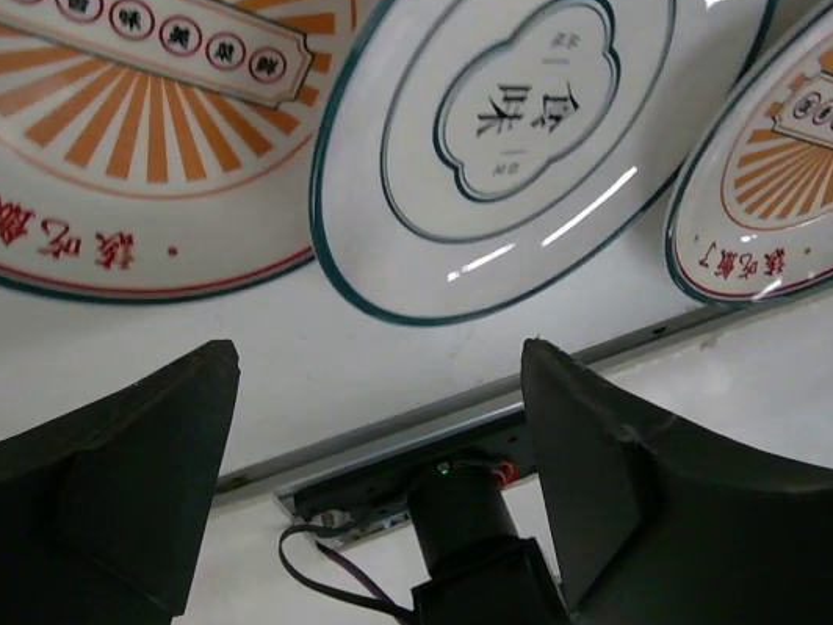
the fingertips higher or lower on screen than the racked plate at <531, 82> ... Lower
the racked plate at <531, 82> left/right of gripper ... Right
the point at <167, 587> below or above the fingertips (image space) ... Below
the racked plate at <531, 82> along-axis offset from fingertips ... 11.0 centimetres
